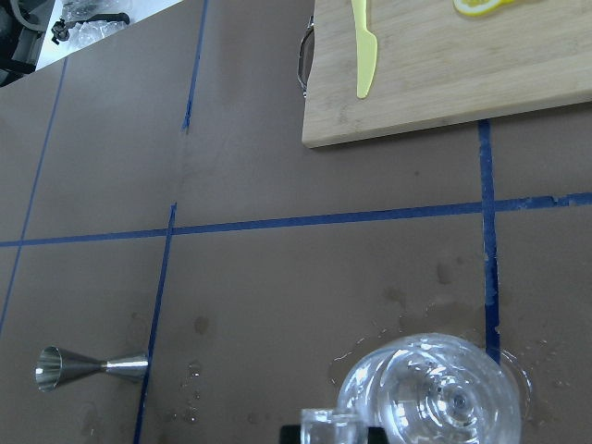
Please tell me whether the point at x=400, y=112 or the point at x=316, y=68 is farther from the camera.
point at x=316, y=68

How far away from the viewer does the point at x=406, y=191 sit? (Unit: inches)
16.3

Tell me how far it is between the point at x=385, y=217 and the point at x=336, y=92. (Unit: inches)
6.0

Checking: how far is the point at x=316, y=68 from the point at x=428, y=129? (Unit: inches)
6.1

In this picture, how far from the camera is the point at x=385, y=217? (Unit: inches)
16.6

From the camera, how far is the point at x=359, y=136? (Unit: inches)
17.6

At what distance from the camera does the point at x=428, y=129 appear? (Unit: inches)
16.5

